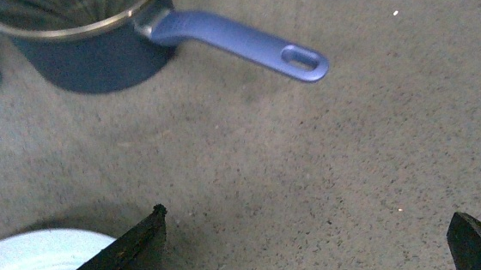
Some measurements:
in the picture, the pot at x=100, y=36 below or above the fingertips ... above
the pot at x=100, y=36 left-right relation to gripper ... left
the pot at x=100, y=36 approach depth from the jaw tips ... 20.8 cm
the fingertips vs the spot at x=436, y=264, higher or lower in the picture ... higher
